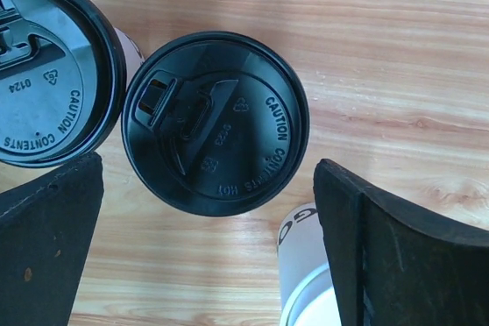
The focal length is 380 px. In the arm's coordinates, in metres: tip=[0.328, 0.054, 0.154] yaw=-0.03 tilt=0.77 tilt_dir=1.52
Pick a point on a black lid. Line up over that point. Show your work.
Black lid: pixel (214, 119)
Going straight down, the gripper lands at: (209, 151)
Gap right in the image: about 0.003 m
Gap up in the image: about 0.015 m
Image right, in the arm's axes = (cos(yaw), sin(yaw)) = (cos(-0.03), sin(-0.03)) = (1.000, -0.030)
Image up, in the arm's axes = (-sin(yaw), cos(yaw)) = (0.030, 1.000)
Move = gap right * image right + gap up * image up = 0.003 * (1.000, -0.030) + 0.015 * (0.030, 1.000) = (0.003, 0.015) m
Goal = tip + move = (0.328, 0.054) + (0.003, 0.015) = (0.331, 0.069) m
Length of the move = sqrt(0.003^2 + 0.015^2) = 0.015 m
Lined up already (within 0.02 m)? 0.015 < 0.02, so yes
